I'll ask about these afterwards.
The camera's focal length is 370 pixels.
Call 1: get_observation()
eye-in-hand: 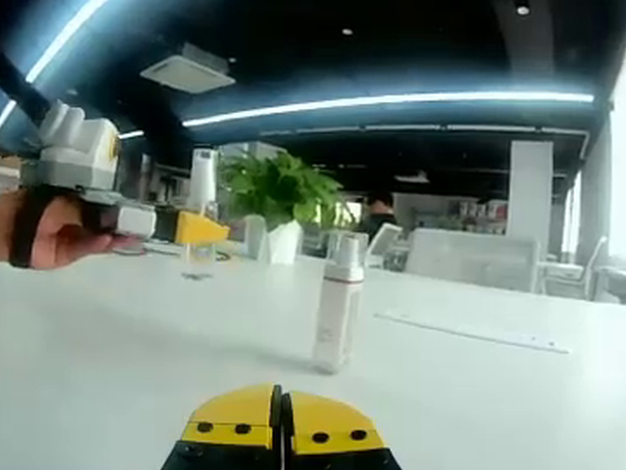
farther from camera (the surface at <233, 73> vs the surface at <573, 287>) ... the surface at <233, 73>
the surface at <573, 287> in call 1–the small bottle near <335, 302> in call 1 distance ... 8.5 ft
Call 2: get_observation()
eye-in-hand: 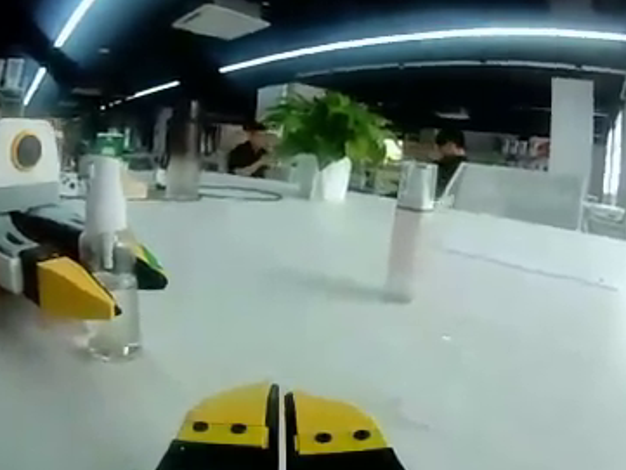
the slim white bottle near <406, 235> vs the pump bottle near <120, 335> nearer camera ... the pump bottle
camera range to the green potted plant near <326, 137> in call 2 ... 3.1 ft
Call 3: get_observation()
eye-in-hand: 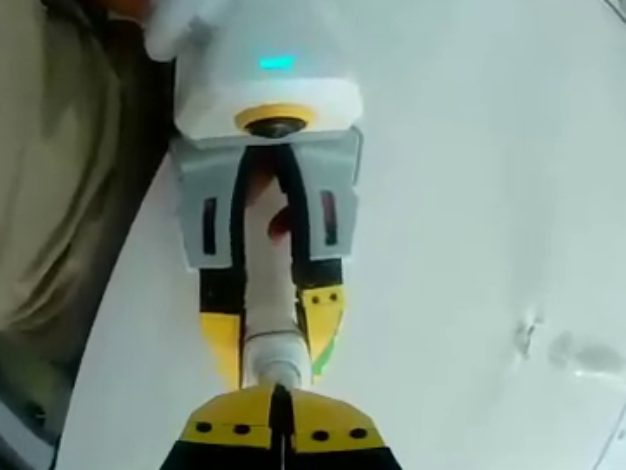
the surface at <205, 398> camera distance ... 0.7 ft
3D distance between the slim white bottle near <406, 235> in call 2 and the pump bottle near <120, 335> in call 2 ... 0.8 ft
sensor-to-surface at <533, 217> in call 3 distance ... 0.9 ft
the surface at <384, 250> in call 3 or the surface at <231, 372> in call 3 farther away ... the surface at <384, 250> in call 3
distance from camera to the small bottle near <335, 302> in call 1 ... 1.0 ft
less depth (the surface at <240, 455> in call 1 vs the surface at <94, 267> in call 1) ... the surface at <240, 455> in call 1
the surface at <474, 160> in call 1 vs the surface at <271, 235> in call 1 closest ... the surface at <271, 235> in call 1
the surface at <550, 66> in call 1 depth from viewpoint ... 9.2 ft
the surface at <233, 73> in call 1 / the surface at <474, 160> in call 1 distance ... 12.7 ft
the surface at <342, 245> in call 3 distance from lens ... 0.6 ft
